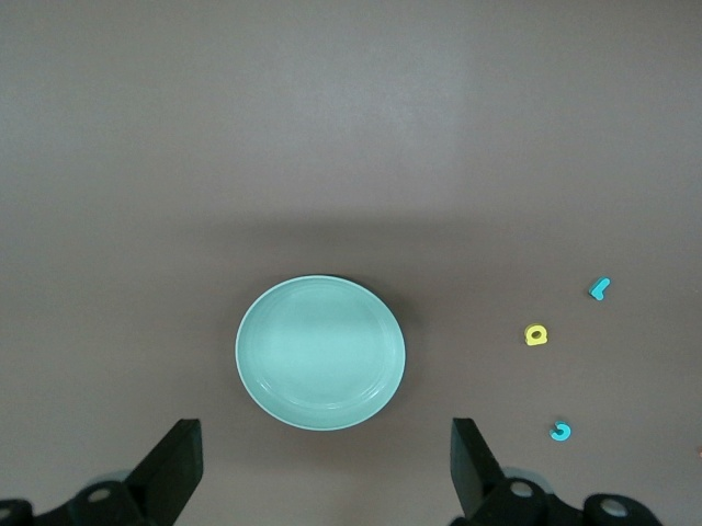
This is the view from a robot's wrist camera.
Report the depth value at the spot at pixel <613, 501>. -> approximately 9.7 centimetres
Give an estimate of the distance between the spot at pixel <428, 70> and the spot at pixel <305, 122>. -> approximately 13.9 centimetres
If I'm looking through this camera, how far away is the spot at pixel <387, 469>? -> approximately 56.1 centimetres
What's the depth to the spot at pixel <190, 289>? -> approximately 50.3 centimetres
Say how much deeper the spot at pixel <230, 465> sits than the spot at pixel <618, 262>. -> approximately 7.6 centimetres
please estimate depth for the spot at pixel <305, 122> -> approximately 45.3 centimetres
